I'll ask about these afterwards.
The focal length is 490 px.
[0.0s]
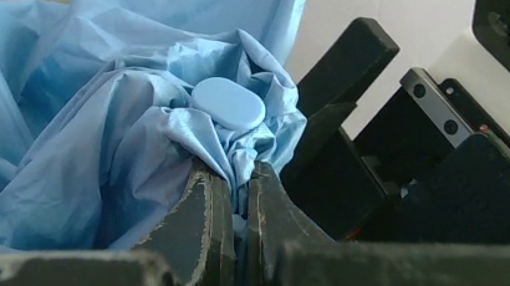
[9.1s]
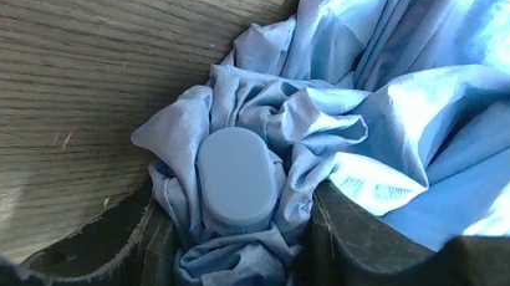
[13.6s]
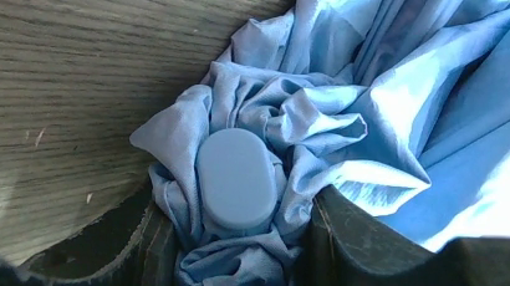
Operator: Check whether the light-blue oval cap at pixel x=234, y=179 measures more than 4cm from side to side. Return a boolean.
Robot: False
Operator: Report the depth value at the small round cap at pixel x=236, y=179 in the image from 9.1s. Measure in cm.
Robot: Approximately 10.4cm
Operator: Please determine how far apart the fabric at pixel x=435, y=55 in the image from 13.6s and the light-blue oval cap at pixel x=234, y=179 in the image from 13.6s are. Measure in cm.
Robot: Approximately 8.1cm
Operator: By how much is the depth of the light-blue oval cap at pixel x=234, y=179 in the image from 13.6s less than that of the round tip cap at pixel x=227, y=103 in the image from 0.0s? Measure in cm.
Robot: 3.9cm
